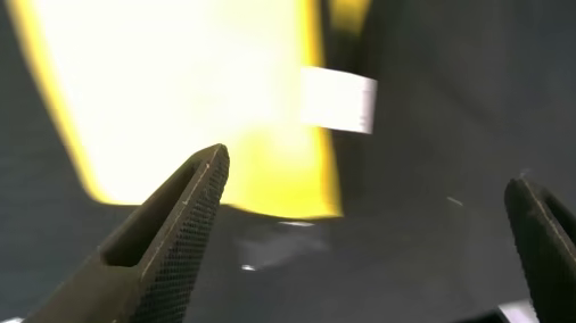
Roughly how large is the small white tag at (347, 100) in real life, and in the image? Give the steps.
Real size ≈ 4.4 cm
Edges: (302, 95), (374, 104)
Apparent size = √((374 − 302)² + (104 − 95)²) = 73 px
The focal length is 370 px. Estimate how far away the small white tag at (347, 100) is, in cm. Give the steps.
Depth = focal length × real size / apparent size = 370 × 4.4 / 73 = 22.3 cm
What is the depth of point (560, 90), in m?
0.26
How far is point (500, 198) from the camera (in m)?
0.28
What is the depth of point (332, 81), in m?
0.21
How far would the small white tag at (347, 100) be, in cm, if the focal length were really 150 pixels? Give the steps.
Depth = focal length × real size / apparent size = 150 × 4.4 / 73 = 9.0 cm
